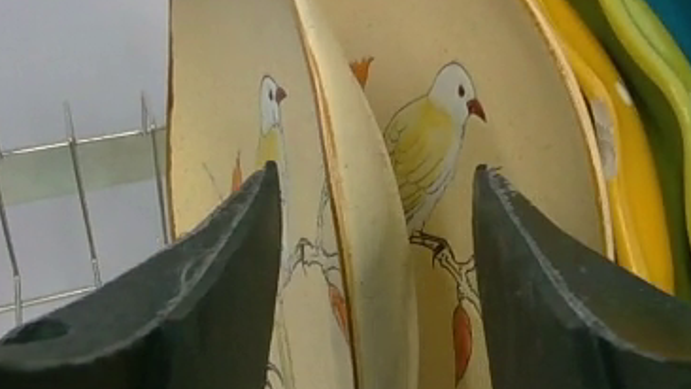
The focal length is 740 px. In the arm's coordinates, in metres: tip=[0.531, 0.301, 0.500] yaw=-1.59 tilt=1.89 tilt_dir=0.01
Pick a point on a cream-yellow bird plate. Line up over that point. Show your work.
Cream-yellow bird plate: pixel (263, 84)
Spot straight below the gripper: (374, 222)
Error right in the picture ~ -0.032 m
Error up in the picture ~ 0.071 m
Picture right, in the arm's axes = (cos(yaw), sin(yaw)) = (cos(-1.59), sin(-1.59)) = (-0.019, -1.000)
Picture up, in the arm's axes = (-sin(yaw), cos(yaw)) = (1.000, -0.019)
Move = error right * picture right + error up * picture up = -0.032 * (-0.019, -1.000) + 0.071 * (1.000, -0.019) = (0.072, 0.031) m
Target = tip + move = (0.531, 0.301) + (0.072, 0.031) = (0.603, 0.332) m
Length of the move = sqrt(0.072**2 + 0.031**2) = 0.078 m
Lined up before moving (within 0.02 m)? 0.078 >= 0.02, so no
